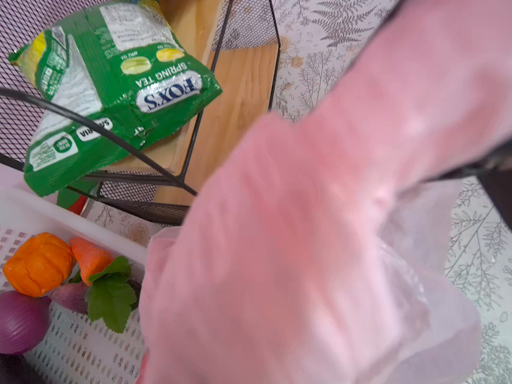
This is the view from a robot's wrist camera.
<question>How far sideways must you move the gripper to be aligned with the white basket at <85, 357>? [millimeters]</question>
<answer>210 millimetres left.</answer>
<question>What lateral offset separates the orange pumpkin at <37, 269> from the gripper's fingertips? [millimeters]</question>
<answer>267 millimetres left.</answer>
<question>How far ahead along the tool axis is the purple onion at <13, 326> from the TCP? [millimeters]</question>
<answer>130 millimetres.</answer>
<question>How far do the arm's fingertips sit from the carrot at <92, 258>? [millimeters]</question>
<answer>266 millimetres.</answer>
<question>For alignment with the purple onion at <13, 326>, would you move the gripper left or right?</question>
<answer>Left.</answer>
<question>Camera frame question: should the TCP go up or down to point at the white basket at <85, 357>?</question>
<answer>Down.</answer>
